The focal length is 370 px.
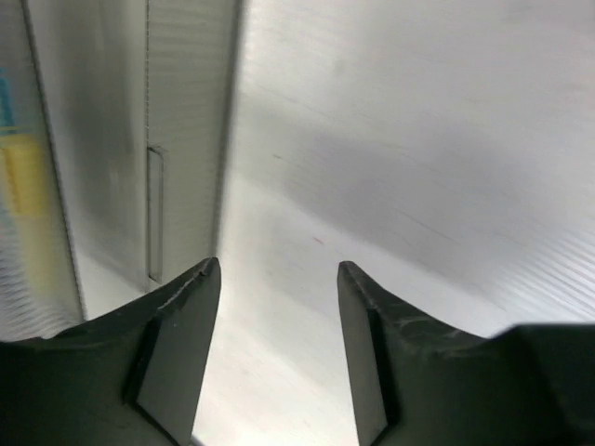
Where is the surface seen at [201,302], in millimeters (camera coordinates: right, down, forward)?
(-30, 25, 121)

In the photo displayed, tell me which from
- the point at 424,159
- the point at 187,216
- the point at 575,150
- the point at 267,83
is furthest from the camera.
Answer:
the point at 187,216

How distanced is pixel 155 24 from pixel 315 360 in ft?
0.618

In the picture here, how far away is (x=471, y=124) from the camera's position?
0.426 ft

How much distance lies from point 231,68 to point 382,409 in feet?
0.540

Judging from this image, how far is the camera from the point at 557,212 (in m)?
0.124

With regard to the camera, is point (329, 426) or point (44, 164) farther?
point (329, 426)

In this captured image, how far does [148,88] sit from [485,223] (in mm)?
147

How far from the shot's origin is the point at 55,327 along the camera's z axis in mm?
225

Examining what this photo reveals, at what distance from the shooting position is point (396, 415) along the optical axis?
0.222 ft

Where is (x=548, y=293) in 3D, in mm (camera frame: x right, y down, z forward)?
(95, 25, 134)

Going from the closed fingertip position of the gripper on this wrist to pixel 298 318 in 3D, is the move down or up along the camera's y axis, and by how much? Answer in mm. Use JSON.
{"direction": "down", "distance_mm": 37}

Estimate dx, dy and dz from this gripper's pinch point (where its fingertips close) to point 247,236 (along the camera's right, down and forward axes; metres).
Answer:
(-0.020, -0.011, 0.065)

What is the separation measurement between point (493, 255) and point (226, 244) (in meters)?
0.147

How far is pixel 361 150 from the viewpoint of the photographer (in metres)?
0.157

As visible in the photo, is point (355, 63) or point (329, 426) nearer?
point (355, 63)

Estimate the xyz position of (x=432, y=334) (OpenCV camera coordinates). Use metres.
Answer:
(0.029, 0.022, 0.074)

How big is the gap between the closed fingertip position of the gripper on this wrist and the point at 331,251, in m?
0.043

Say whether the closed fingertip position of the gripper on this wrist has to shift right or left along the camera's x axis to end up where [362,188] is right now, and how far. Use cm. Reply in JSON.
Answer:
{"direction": "right", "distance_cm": 3.7}

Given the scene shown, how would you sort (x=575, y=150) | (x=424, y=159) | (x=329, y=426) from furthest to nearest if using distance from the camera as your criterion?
(x=329, y=426) → (x=424, y=159) → (x=575, y=150)

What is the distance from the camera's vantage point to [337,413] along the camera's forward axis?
221mm

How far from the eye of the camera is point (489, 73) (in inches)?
4.79

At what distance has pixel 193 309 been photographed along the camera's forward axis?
112 millimetres

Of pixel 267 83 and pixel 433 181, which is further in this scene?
pixel 267 83

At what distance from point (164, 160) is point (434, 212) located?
124mm

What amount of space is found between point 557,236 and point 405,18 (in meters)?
0.094

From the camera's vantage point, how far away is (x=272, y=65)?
16.7 centimetres
